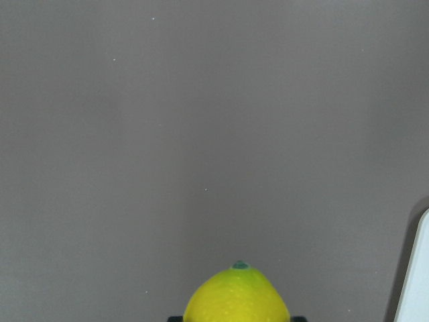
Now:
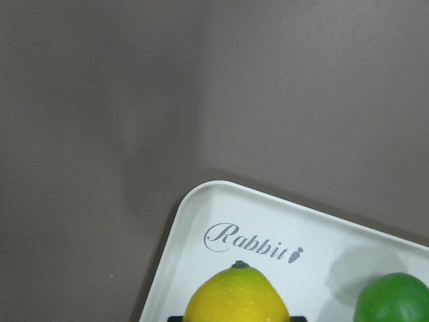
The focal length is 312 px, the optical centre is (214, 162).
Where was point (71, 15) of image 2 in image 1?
[337, 117]
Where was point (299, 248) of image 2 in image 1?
out of view
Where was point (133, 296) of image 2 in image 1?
[388, 285]
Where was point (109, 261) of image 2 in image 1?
[372, 265]
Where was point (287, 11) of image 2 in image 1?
out of view
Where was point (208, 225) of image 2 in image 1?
out of view
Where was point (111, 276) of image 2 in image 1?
[374, 274]
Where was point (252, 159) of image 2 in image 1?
out of view
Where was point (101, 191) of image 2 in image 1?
[364, 222]
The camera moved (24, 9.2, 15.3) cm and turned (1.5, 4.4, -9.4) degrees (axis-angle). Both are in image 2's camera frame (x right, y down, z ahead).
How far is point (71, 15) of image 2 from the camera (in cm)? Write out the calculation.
Same point in image 1: (337, 117)
Lens distortion: small
Corrected for the turn = (337, 117) rotated by (-1.5, -4.4, 9.4) degrees = (315, 145)
Parallax in x = 315 − 71 = 244 px
Pixels from centre = 315 − 214 = 101 px
Depth = (focal length × move right − pixels from centre × move ahead) ÷ parallax = (312 × 24 − 101 × 15.3) ÷ 244 = (7488 − 1545.3) ÷ 244 = 5942.7 ÷ 244 = 24.4 cm
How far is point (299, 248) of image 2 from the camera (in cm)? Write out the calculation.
Same point in image 1: out of view, so can't triangulate
Estimated depth ≈ 27.8 cm
